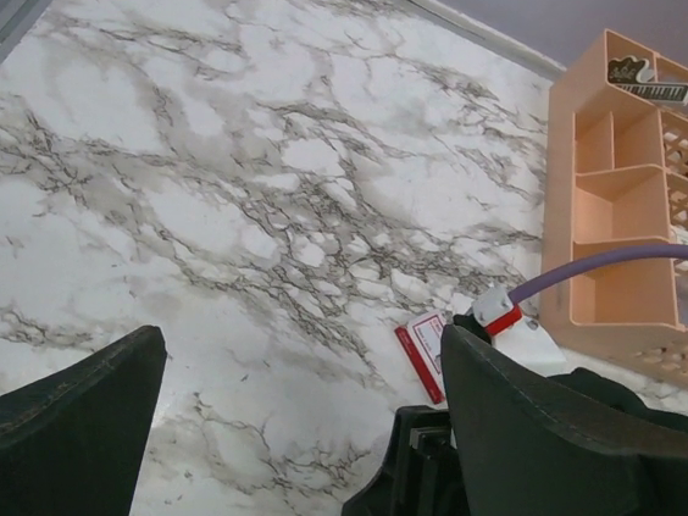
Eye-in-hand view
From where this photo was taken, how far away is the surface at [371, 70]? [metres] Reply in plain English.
The depth of the surface at [371, 70] is 0.552 m.
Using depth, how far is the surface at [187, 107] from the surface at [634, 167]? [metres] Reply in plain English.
As the crow flies, the surface at [187, 107] to the surface at [634, 167] is 0.414 m.
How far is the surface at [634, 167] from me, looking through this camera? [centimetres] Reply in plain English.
The surface at [634, 167] lies at roughly 50.2 cm from the camera.
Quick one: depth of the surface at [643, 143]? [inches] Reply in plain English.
The range from the camera to the surface at [643, 143] is 20.9 in.
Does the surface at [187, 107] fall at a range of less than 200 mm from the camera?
No.
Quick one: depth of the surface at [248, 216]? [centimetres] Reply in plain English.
Looking through the camera, the surface at [248, 216] is about 43.6 cm away.
